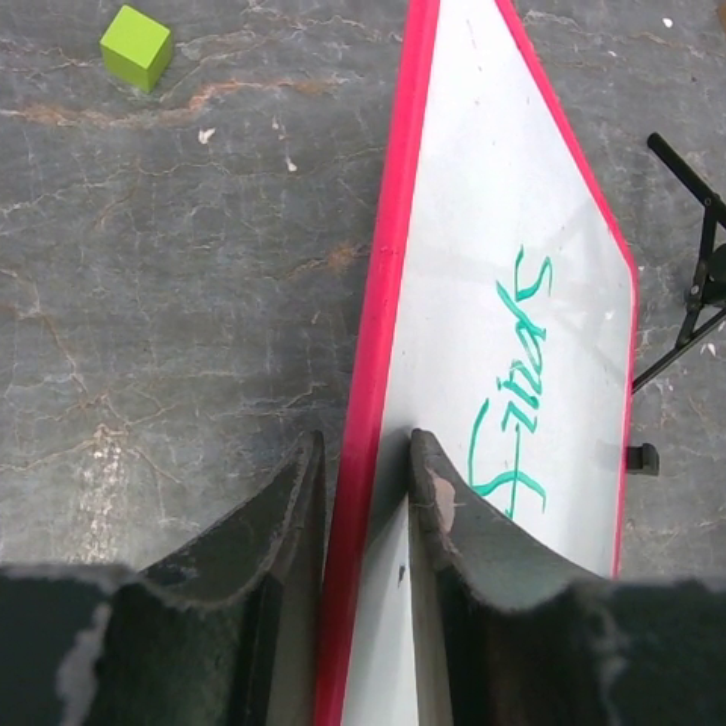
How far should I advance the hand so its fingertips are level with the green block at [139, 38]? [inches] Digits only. 9.7
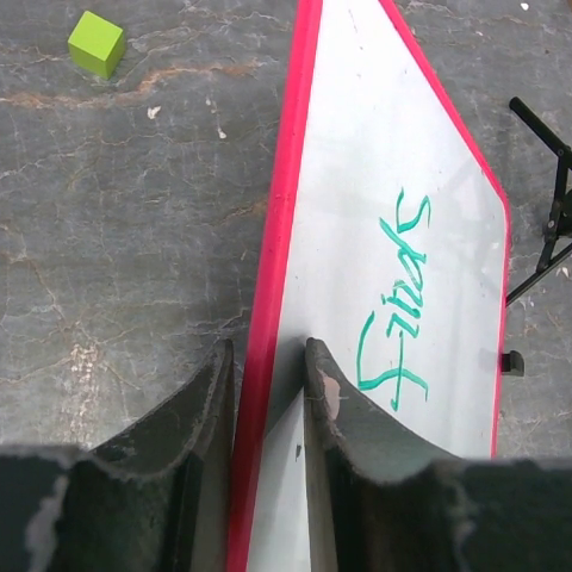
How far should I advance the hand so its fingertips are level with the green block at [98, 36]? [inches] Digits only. 9.5
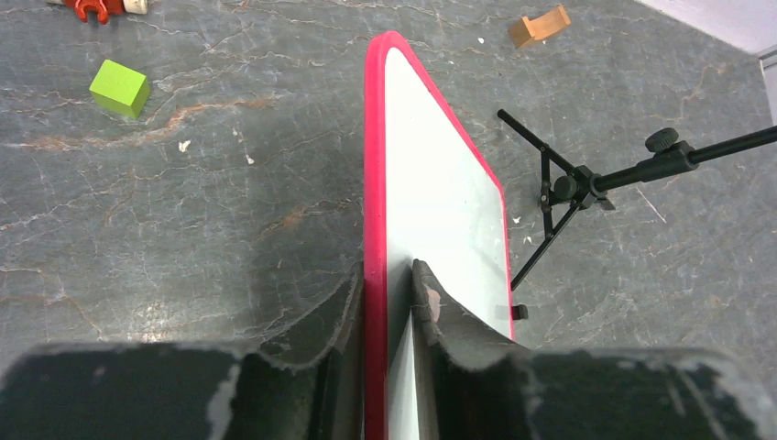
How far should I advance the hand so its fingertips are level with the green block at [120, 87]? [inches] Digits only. 6.1
